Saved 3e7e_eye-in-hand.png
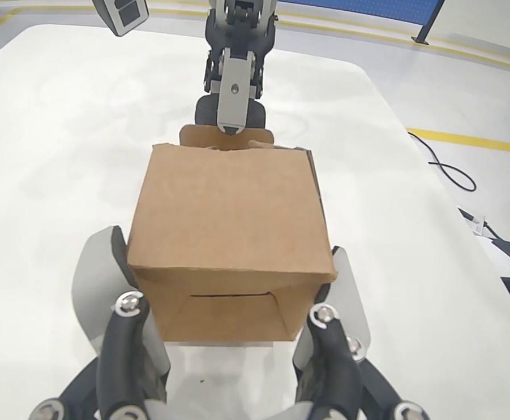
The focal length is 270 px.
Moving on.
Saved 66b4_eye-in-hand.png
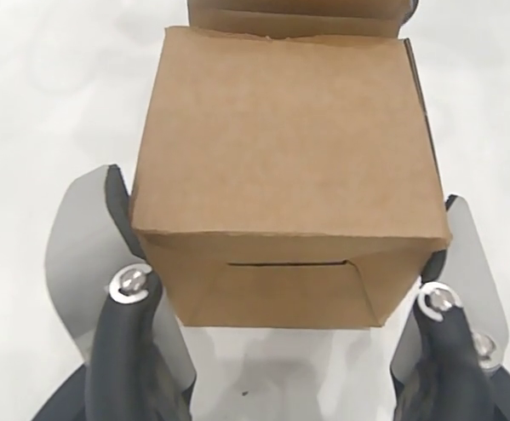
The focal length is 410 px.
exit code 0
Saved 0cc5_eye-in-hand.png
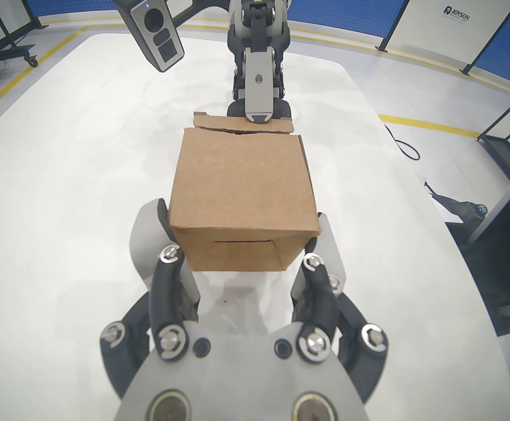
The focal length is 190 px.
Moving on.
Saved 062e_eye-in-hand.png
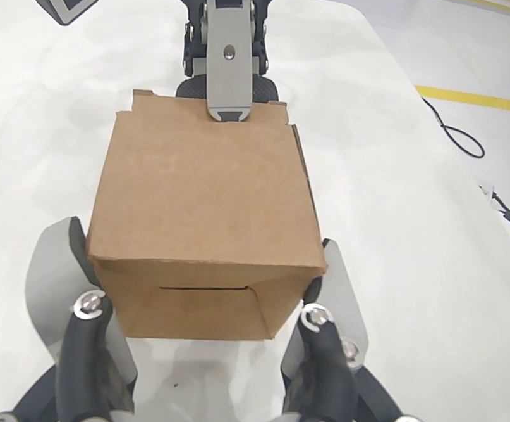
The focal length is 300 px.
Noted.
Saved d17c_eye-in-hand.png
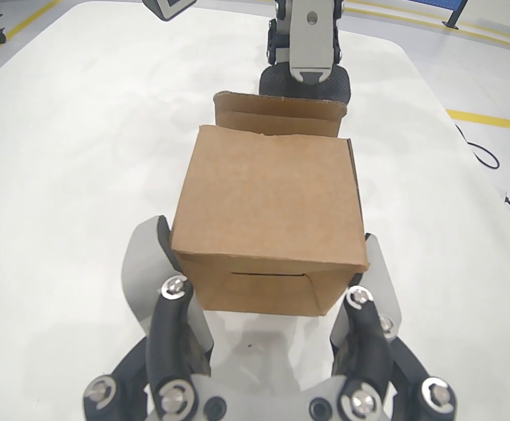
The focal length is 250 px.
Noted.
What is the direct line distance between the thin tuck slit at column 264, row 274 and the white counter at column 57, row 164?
Approximately 22.4 centimeters.
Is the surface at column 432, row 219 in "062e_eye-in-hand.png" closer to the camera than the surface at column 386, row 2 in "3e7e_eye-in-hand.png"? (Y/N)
Y.
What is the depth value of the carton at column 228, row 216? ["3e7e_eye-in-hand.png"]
Approximately 11.9 centimeters.
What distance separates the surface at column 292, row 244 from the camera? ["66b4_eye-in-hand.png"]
Approximately 9.8 centimeters.
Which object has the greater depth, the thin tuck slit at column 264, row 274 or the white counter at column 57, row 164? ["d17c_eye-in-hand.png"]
The white counter.
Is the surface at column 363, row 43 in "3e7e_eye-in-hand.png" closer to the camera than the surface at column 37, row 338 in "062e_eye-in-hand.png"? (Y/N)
N.
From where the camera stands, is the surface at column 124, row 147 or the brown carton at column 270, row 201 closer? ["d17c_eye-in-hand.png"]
The brown carton at column 270, row 201.
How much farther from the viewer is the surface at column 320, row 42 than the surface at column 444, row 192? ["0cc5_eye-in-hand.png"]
Approximately 115.1 centimeters.
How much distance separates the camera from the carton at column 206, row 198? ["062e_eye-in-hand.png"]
Approximately 10.8 centimeters.
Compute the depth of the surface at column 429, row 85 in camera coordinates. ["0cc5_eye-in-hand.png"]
Approximately 196.4 centimeters.
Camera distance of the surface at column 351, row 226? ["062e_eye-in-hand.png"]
Approximately 23.4 centimeters.
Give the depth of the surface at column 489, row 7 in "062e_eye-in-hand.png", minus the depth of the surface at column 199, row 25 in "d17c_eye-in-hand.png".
246.3 centimeters.
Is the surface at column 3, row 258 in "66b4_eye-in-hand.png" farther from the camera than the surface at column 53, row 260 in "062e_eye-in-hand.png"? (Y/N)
Y.
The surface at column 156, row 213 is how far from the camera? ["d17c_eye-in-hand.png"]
Approximately 19.8 centimeters.
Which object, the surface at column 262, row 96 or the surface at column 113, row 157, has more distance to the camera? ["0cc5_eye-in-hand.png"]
The surface at column 113, row 157.
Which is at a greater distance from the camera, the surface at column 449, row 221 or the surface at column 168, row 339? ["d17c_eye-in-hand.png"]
The surface at column 449, row 221.
